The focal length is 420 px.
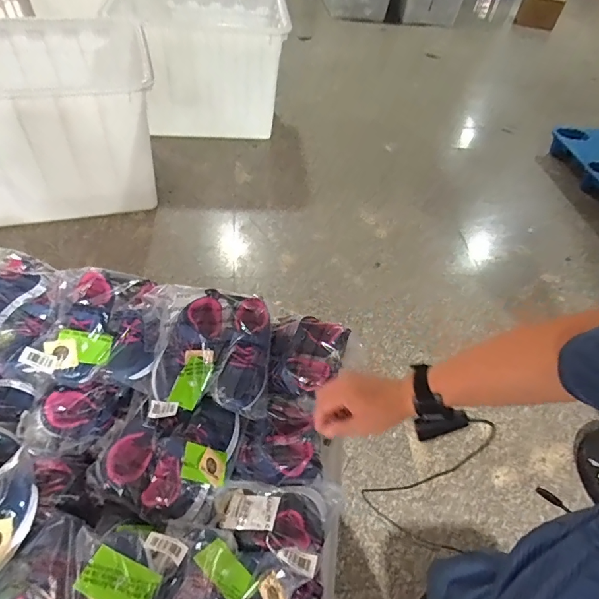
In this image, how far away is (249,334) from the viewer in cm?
70.1

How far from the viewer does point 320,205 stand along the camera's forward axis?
2231 millimetres

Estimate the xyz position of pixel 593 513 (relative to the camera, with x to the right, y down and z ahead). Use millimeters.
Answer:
(256, 187, 366)

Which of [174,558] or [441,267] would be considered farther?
[441,267]

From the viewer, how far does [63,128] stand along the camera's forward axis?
5.450ft

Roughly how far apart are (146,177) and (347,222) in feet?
3.337

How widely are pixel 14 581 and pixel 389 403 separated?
0.466 m

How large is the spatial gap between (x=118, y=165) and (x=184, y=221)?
0.403 m

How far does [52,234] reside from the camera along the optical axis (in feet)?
6.400

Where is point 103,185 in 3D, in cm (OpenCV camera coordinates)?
(-89.1, -52.2, 191.3)

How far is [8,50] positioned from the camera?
1.871 metres

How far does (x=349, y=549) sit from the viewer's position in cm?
123.5

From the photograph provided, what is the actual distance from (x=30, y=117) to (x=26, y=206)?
0.438 metres

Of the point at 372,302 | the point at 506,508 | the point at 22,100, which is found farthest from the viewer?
the point at 372,302

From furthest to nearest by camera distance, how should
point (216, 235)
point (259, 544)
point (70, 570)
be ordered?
point (216, 235), point (259, 544), point (70, 570)

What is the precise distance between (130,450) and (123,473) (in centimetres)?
3.1

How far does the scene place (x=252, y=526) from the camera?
0.570 m

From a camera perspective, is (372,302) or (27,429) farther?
(372,302)

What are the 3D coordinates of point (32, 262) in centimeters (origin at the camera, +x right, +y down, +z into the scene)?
(-50.5, -6.9, 79.4)

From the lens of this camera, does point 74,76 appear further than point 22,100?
Yes

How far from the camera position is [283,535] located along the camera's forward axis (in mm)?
568

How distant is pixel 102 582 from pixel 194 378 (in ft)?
0.917

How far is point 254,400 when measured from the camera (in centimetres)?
68.3
